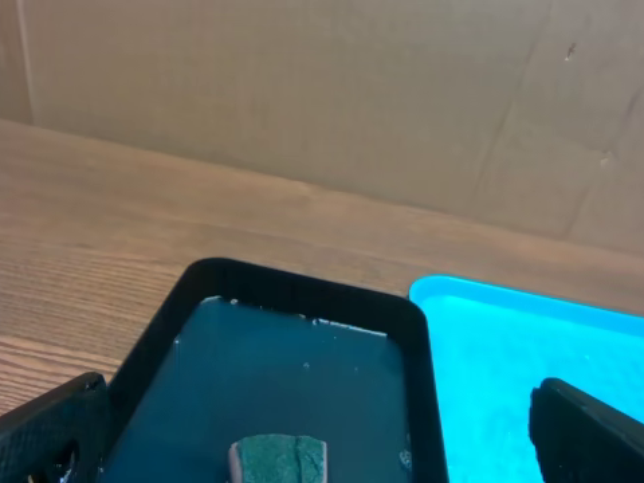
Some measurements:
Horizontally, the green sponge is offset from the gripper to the left.
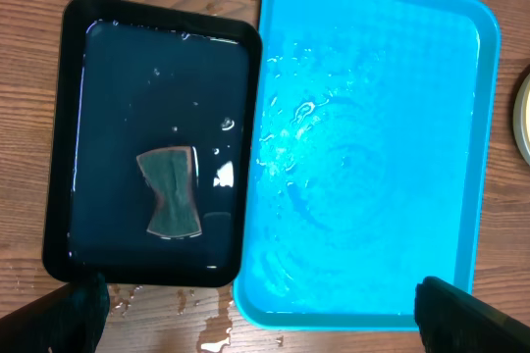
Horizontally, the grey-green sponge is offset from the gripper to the left.
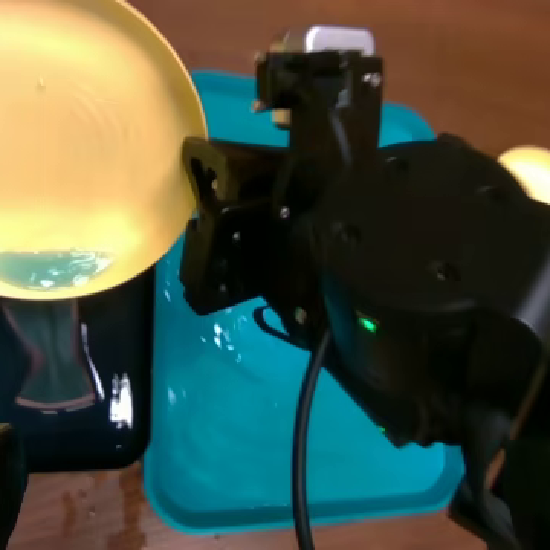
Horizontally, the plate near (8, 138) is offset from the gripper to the left.
